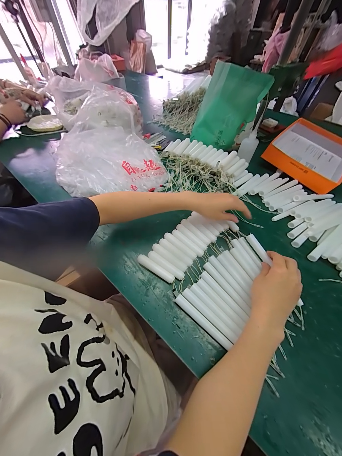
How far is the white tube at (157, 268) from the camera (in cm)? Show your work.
Endpoints: (137, 256), (173, 281)
Physical span ≈ 9.1 cm
Apparent span = √((173 − 137)² + (281 − 256)²) = 44 px
Focal length ≈ 150 px
Distance from the camera = focal length × physical span ÷ apparent span = 150 × 9.1 ÷ 44 = 31.0 cm
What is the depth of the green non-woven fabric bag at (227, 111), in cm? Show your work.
Endpoints: (247, 67), (216, 149)
Physical span ≈ 29.4 cm
Apparent span = √((247 − 216)² + (149 − 67)²) = 88 px
Distance from the camera = focal length × physical span ÷ apparent span = 150 × 29.4 ÷ 88 = 50.1 cm
